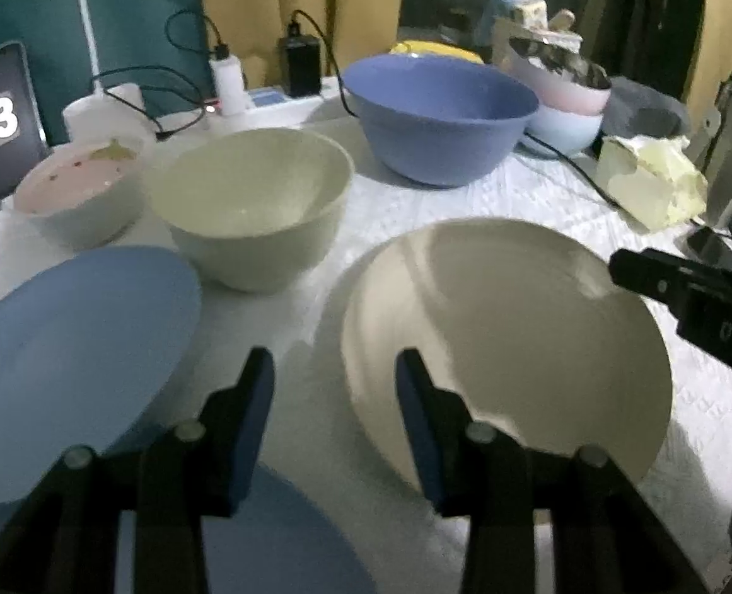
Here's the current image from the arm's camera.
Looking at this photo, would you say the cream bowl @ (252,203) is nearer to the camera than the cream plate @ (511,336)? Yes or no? no
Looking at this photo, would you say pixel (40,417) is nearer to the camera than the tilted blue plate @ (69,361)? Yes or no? yes
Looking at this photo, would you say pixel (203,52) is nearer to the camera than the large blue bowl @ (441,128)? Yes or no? no
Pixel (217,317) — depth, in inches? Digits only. 8.4
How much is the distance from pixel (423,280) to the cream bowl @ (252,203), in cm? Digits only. 13.3
